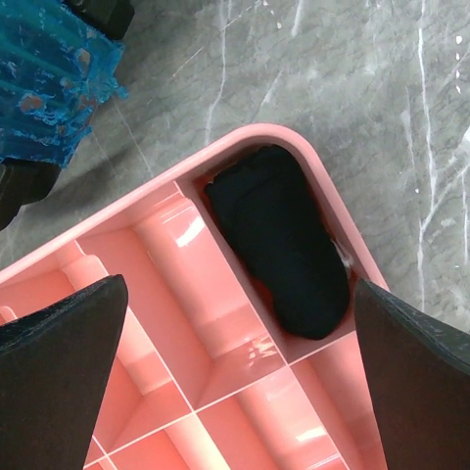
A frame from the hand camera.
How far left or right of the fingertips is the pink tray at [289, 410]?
right: 30 millimetres
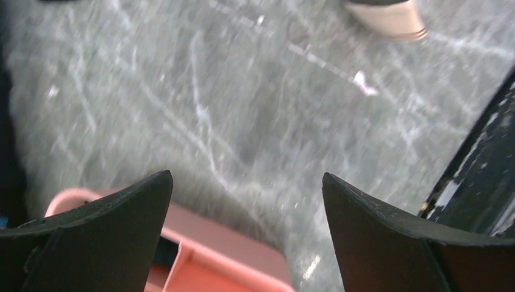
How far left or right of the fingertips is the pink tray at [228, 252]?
left: 19 millimetres
